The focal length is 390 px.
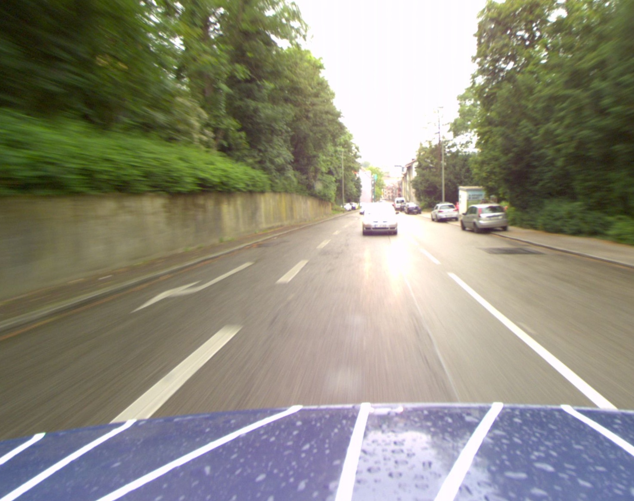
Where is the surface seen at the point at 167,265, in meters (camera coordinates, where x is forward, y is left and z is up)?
(11.53, 4.01, -0.34)

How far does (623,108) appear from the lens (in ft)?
29.7

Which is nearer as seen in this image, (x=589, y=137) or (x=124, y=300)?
(x=124, y=300)

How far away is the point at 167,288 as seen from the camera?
903 cm

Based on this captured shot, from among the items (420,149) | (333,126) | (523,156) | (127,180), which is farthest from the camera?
(420,149)

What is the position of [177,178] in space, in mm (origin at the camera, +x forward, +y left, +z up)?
(12391, 4139, 2240)

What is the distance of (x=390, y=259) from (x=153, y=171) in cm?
707

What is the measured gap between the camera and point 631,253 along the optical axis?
1041cm

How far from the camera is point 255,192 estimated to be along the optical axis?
20898 mm

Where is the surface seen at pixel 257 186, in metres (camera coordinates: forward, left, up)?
(20.41, 2.89, 3.35)

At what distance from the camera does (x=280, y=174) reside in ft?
80.6

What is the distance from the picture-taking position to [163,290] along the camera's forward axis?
8875mm

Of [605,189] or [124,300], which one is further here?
[605,189]

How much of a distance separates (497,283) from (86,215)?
353 inches

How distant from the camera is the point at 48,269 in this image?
837 cm

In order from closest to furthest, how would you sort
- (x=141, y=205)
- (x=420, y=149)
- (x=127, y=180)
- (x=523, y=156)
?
1. (x=127, y=180)
2. (x=141, y=205)
3. (x=523, y=156)
4. (x=420, y=149)

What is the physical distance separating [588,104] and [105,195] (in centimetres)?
1401

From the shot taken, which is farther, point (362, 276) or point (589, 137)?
point (589, 137)

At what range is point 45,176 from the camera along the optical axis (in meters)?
7.69

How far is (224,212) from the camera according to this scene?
17.0m

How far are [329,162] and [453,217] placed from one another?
19588mm

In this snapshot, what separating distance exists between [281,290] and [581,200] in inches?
504

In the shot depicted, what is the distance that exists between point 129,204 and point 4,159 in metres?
3.69
